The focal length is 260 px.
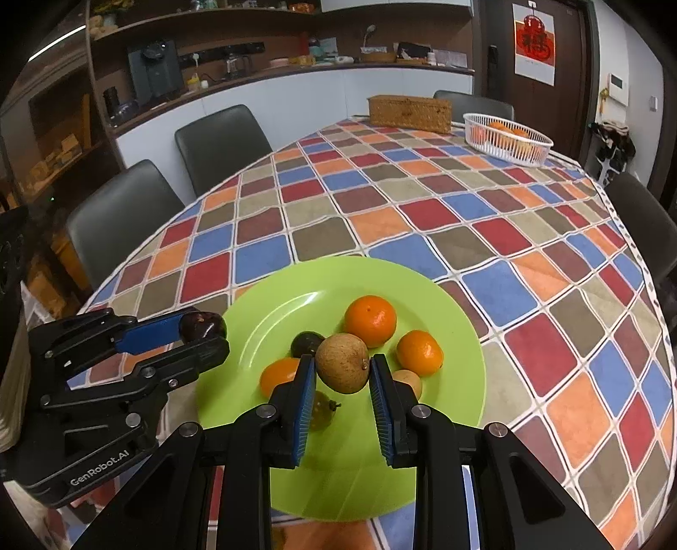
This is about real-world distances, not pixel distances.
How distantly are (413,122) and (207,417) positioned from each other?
32.50 inches

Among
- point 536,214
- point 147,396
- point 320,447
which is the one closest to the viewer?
point 147,396

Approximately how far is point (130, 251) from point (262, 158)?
1.580 feet

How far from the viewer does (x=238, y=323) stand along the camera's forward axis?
21.5 cm

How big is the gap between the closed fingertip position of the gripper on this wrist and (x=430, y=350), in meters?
0.07

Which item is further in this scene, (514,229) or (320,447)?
(514,229)

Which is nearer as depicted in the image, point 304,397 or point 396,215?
point 304,397

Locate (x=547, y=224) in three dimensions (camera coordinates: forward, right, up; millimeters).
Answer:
(305, 319, 104)

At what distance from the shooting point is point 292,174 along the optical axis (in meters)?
0.47

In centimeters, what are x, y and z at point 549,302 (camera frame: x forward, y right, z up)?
(21.5, 22.0, -1.2)

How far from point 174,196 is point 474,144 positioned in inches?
35.29

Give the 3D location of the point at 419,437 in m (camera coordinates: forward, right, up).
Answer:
(0.070, 0.024, -0.046)

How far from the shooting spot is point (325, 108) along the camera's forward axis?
1.37 metres

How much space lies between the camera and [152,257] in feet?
1.12

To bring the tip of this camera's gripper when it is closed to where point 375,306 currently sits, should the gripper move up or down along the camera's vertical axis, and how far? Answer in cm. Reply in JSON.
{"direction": "up", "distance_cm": 2.6}

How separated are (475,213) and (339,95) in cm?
166.7

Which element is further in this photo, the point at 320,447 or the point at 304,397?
the point at 320,447

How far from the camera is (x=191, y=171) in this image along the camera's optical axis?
0.76 meters

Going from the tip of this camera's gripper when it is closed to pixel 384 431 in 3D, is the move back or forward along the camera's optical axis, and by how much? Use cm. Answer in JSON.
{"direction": "back", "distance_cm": 5.2}

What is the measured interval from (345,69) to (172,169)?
1.42 metres

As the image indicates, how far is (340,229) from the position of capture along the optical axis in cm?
31.9

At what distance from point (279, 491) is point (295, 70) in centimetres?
166.2

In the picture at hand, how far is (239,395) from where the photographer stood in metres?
0.18

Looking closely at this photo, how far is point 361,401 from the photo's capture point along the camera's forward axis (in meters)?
0.17

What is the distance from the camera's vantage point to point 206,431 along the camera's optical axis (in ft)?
0.23

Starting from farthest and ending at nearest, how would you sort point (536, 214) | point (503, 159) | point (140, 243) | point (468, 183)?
point (140, 243) > point (503, 159) > point (468, 183) > point (536, 214)

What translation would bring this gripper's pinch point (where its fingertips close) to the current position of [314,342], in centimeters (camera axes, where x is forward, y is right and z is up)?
(5.5, -2.2, 0.0)
